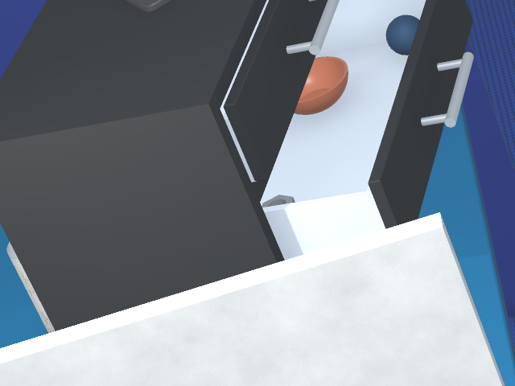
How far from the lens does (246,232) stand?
6.291ft

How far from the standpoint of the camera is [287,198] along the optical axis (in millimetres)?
2039

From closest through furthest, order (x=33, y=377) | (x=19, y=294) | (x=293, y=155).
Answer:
(x=33, y=377), (x=293, y=155), (x=19, y=294)

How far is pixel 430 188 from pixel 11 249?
450 mm

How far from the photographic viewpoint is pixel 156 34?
1.991 m

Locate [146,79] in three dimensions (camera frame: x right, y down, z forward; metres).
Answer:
(-0.103, -0.105, 1.922)

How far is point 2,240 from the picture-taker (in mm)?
2463

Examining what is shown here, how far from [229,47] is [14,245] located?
28.8 centimetres

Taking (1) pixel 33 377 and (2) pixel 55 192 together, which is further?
(2) pixel 55 192

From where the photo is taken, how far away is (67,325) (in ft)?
6.694

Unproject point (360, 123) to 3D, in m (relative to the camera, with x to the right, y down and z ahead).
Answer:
(0.106, -0.071, 2.142)

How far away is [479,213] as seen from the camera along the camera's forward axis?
7.094 feet

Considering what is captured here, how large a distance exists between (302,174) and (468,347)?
1.780ft

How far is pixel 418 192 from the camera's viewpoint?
6.481 feet

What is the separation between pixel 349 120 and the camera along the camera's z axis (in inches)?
84.84

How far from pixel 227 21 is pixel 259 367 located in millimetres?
473

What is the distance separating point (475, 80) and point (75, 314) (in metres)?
0.989

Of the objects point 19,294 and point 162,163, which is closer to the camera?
point 162,163

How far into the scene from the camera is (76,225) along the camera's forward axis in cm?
196.0

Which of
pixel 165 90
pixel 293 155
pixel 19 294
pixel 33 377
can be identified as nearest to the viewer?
pixel 33 377

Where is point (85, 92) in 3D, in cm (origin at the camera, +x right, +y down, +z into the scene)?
(-16.0, -9.3, 194.2)

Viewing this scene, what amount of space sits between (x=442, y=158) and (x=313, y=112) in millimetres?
179
